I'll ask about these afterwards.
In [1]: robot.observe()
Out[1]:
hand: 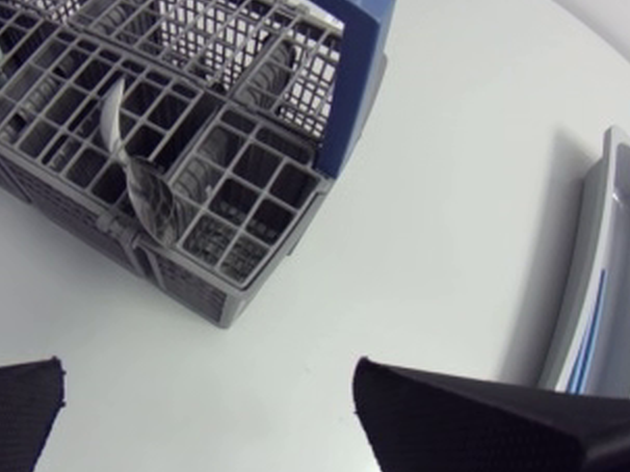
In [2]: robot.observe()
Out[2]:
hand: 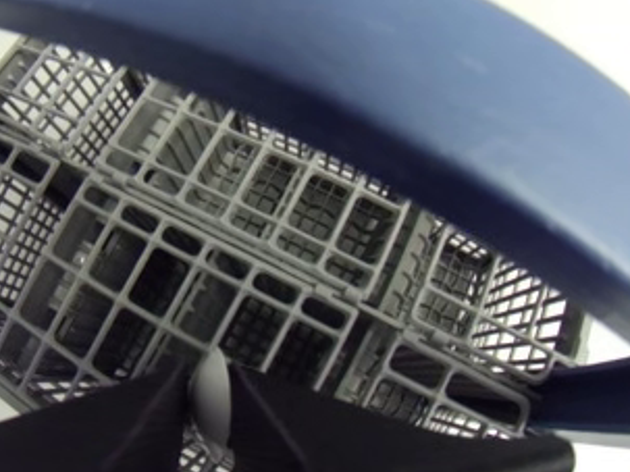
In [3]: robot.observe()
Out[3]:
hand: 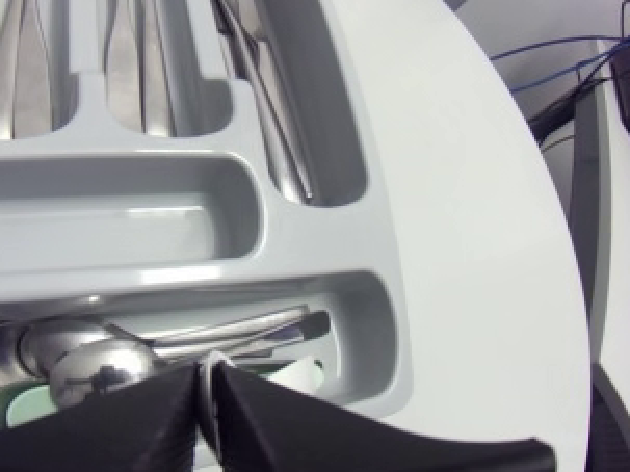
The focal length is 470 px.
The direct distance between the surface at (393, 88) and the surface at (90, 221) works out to 10 inches.
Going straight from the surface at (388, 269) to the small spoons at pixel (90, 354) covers 5 inches.
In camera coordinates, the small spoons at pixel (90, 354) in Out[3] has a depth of 6 inches.
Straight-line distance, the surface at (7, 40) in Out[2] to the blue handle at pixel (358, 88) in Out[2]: 15 inches.
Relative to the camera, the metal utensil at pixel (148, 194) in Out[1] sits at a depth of 6 inches.
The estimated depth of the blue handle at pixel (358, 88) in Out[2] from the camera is 1 inch.
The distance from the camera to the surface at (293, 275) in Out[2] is 5 inches.
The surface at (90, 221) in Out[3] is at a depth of 7 inches.
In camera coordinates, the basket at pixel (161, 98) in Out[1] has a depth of 8 inches.
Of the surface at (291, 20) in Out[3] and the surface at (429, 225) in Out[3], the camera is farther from the surface at (429, 225) in Out[3].
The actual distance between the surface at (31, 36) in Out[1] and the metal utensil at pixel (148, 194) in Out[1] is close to 5 inches.
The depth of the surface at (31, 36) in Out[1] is 8 inches.
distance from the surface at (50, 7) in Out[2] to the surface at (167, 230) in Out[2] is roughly 4 inches
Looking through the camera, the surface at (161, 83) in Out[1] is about 8 inches away.
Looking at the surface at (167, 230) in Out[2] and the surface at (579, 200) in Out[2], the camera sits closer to the surface at (579, 200) in Out[2].
